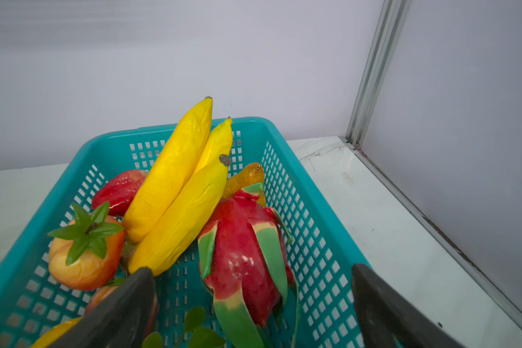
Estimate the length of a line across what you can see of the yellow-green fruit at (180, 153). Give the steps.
True size ≈ 15.7 cm
Edges: (131, 240), (212, 100)
Size in pixels = sqrt((212 - 131)^2 + (240 - 100)^2) = 162 px
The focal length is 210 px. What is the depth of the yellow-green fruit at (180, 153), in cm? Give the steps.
Distance = focal length * true size / size in pixels = 210 * 15.7 / 162 = 20.4 cm
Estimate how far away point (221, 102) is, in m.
0.431
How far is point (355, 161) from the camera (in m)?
0.417
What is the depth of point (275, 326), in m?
0.202
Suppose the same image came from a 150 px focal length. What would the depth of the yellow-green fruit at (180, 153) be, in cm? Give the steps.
Distance = focal length * true size / size in pixels = 150 * 15.7 / 162 = 14.5 cm
